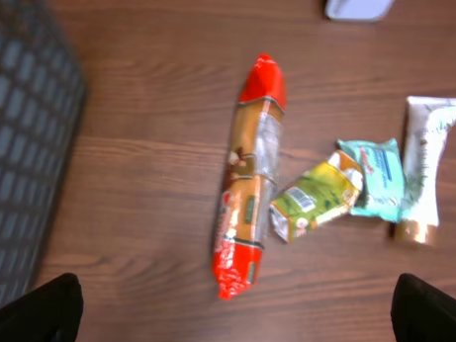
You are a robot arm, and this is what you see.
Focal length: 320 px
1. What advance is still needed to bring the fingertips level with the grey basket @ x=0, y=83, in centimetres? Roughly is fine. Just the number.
19
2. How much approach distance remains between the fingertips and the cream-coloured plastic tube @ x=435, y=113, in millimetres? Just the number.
343
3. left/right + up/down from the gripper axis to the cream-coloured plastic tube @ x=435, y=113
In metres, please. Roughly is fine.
0.27 right and 0.03 down
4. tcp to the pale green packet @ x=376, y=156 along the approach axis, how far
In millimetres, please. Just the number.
315
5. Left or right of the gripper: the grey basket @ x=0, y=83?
left
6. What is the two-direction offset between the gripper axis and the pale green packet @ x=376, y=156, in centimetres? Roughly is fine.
19 right and 8 down
